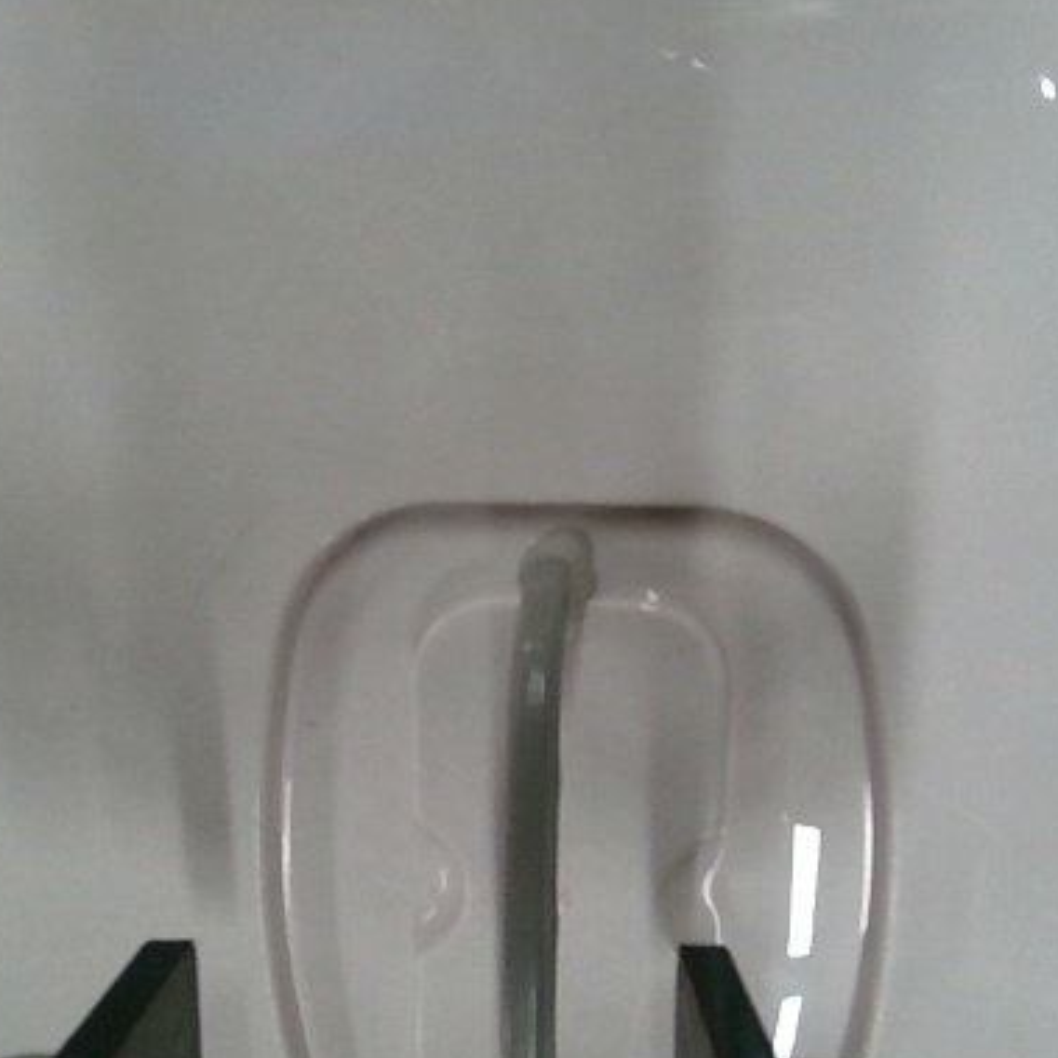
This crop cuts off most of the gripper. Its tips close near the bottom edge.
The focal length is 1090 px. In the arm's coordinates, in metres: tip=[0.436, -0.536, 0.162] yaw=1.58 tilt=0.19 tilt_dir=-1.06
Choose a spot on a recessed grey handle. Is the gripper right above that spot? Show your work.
Recessed grey handle: pixel (545, 852)
Going straight down, the gripper lands at: (474, 930)
Error right in the picture ≈ 0.014 m
Error up in the picture ≈ 0.017 m
Picture right, in the arm's axes = (cos(yaw), sin(yaw)) = (cos(1.58), sin(1.58)) = (-0.009, 1.000)
Picture up, in the arm's axes = (-sin(yaw), cos(yaw)) = (-1.000, -0.009)
Move = error right × picture right + error up × picture up = 0.014 × (-0.009, 1.000) + 0.017 × (-1.000, -0.009) = (-0.017, 0.014) m
New position = tip + move = (0.436, -0.536) + (-0.017, 0.014) = (0.419, -0.522) m
Distance to move = √((-0.017)² + 0.014²) = 0.022 m
Lined up (within 0.02 m)? 0.022 ≥ 0.02, so no
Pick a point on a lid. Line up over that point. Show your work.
Lid: pixel (436, 294)
Going straight down, the gripper lands at: (474, 930)
Error right in the picture ≈ -0.003 m
Error up in the picture ≈ 0.110 m
Picture right, in the arm's axes = (cos(yaw), sin(yaw)) = (cos(1.58), sin(1.58)) = (-0.009, 1.000)
Picture up, in the arm's axes = (-sin(yaw), cos(yaw)) = (-1.000, -0.009)
Move = error right × picture right + error up × picture up = -0.003 × (-0.009, 1.000) + 0.110 × (-1.000, -0.009) = (-0.110, -0.004) m
New position = tip + move = (0.436, -0.536) + (-0.110, -0.004) = (0.326, -0.540) m
Distance to move = √((-0.110)² + (-0.004)²) = 0.110 m
Lined up to begin with (within 0.02 m)? 0.110 ≥ 0.02, so no
